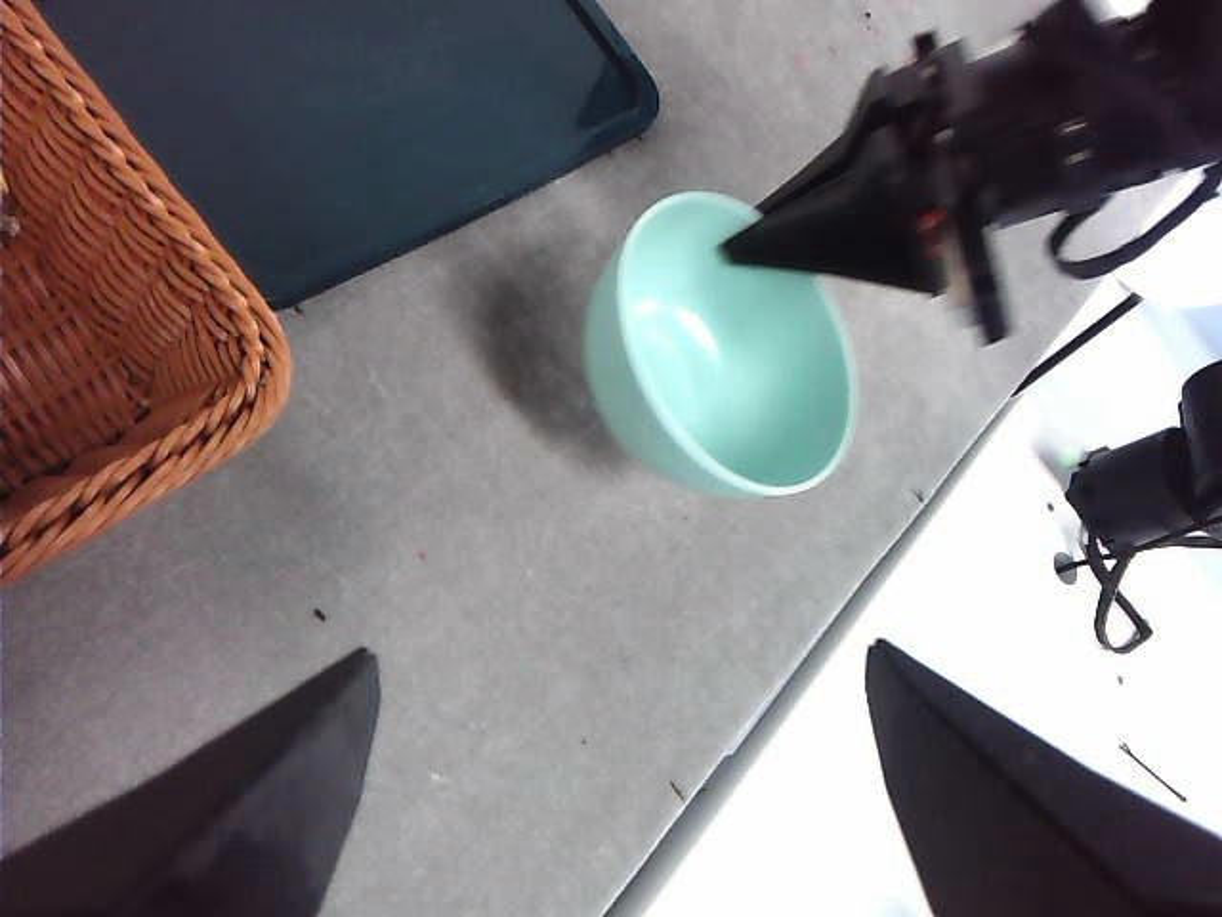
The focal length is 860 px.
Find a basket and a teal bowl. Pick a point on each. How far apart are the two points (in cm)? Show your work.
Basket: at (146, 362), depth ≈ 29.6 cm
Teal bowl: at (718, 362), depth ≈ 39.7 cm
Difference across the image ≈ 20.6 cm
Depth difference = 39.7 − 29.6 = 10.1 cm
Total distance = √(difference across the image² + depth difference²) = √(20.6² + 10.1²) = 22.9 cm
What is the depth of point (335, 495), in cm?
33.0
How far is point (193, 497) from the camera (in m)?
0.31
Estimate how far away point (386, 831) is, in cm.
30.1
